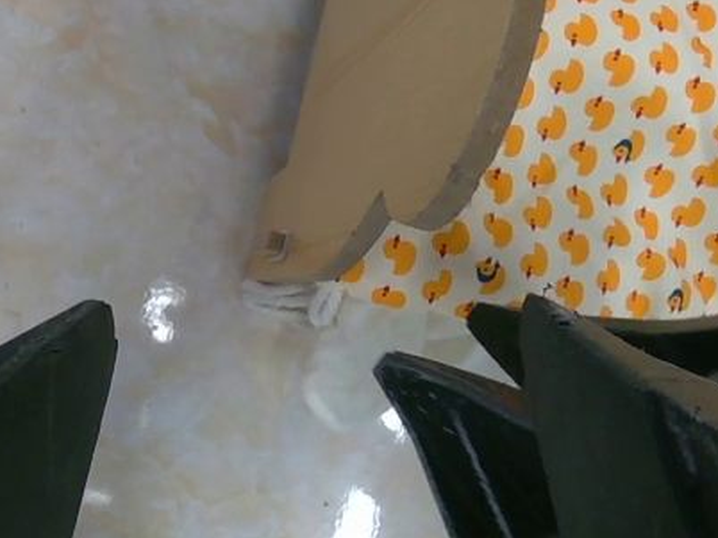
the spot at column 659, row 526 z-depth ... 3.6 inches.
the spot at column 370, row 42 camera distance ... 10.8 inches.
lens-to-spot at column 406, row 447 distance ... 17.0 inches.
